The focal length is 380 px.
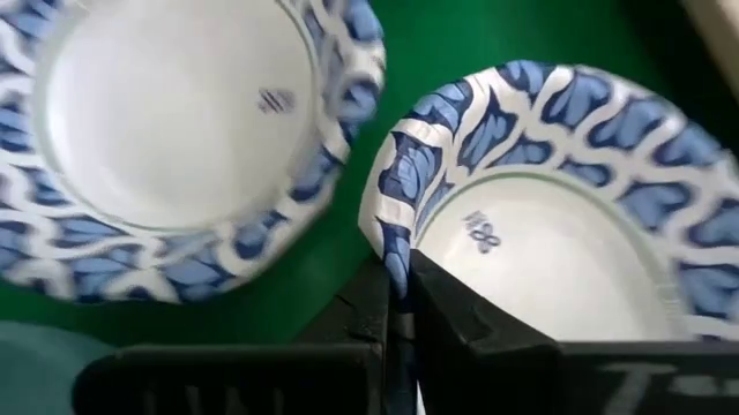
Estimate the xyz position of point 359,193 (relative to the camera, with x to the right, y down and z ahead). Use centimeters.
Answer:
(-0.5, -0.8, 17.5)

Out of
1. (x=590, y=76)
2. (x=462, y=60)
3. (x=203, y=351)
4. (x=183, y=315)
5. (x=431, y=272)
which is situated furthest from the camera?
(x=462, y=60)

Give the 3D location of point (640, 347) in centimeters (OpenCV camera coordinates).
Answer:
(2.7, 1.4, 3.7)

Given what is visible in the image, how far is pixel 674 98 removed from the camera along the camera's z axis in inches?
7.28

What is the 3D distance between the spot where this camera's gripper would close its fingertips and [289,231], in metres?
0.04

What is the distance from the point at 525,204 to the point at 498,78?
5.5 cm

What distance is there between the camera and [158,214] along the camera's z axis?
0.17m

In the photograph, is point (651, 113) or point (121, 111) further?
point (121, 111)

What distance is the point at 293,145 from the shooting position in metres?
0.17

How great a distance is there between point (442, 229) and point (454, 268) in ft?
0.05

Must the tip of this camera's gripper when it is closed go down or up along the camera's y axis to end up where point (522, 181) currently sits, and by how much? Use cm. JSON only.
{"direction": "up", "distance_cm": 3.0}

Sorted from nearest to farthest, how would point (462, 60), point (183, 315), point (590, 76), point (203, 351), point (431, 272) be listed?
point (203, 351) → point (431, 272) → point (590, 76) → point (183, 315) → point (462, 60)

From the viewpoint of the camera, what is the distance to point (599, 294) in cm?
15.2

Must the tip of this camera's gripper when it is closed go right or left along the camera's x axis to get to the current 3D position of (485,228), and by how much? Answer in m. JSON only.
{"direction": "right", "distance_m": 0.036}

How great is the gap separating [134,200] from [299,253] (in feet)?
0.26

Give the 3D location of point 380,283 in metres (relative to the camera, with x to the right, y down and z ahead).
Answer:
(0.002, 0.016, 0.083)

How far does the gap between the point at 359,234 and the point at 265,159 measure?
0.06 meters

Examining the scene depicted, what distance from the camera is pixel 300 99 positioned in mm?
172

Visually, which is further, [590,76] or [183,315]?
[183,315]

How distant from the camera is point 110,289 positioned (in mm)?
132

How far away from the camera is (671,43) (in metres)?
0.19

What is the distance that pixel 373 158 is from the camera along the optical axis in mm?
178

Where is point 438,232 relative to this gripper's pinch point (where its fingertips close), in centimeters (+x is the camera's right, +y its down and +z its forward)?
(1.6, -1.0, 4.0)

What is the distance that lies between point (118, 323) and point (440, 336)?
155 millimetres

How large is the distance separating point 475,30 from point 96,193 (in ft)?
0.65

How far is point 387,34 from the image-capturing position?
0.635 ft
